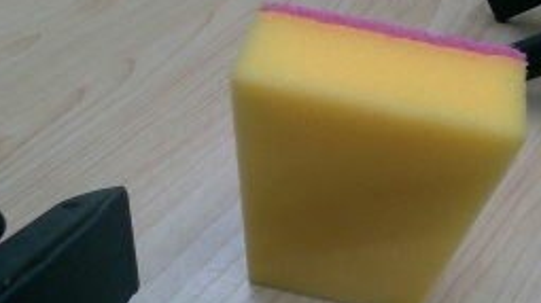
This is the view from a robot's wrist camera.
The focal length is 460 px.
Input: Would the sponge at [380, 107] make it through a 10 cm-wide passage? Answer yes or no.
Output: Yes
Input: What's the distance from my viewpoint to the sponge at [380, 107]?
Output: It's 4.1 in away.
